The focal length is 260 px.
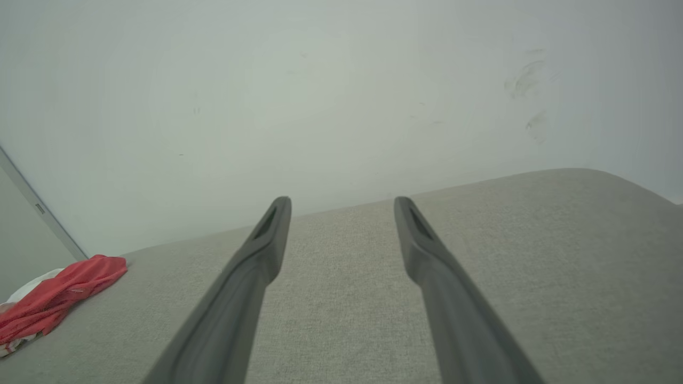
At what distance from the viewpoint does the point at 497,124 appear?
1.888ft

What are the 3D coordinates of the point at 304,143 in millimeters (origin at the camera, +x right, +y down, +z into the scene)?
(-89, -113, 644)

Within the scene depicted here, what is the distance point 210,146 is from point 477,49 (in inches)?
26.07

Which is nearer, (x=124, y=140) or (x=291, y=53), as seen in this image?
(x=291, y=53)

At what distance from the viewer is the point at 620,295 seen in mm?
207

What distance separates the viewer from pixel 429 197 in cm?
44.6

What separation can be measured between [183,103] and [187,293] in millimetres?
481

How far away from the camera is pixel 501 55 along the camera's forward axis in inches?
20.46

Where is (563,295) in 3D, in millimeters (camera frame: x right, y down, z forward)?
(197, 95, 221)

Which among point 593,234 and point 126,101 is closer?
point 593,234

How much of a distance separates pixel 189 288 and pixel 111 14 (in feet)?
2.152

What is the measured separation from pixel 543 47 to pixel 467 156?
258mm

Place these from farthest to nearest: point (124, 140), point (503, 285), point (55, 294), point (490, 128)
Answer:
point (124, 140) > point (490, 128) > point (55, 294) > point (503, 285)

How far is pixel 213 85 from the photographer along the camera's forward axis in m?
0.611

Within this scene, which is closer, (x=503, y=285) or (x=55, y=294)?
(x=503, y=285)

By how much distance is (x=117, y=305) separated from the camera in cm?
39.9

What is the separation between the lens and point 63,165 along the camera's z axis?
758 millimetres

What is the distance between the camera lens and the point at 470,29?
0.508m

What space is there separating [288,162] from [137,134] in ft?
1.390

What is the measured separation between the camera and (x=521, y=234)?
0.299 m

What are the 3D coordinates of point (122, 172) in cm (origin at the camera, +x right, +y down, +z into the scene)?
(-63.9, -4.9, 74.4)

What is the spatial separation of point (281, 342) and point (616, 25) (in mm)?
796

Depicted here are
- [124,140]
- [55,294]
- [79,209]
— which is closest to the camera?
[55,294]
